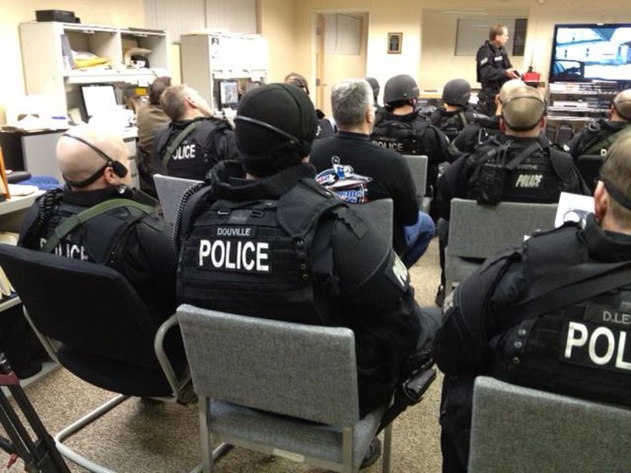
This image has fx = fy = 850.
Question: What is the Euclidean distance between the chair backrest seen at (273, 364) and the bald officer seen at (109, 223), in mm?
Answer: 703 mm

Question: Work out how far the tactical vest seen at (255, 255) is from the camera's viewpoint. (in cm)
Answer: 213.8 cm

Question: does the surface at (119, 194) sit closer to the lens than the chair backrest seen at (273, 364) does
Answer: no

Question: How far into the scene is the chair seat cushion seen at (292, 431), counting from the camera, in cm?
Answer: 225.0 cm

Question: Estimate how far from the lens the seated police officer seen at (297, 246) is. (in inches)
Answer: 82.7 in

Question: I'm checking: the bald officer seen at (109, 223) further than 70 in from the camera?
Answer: yes

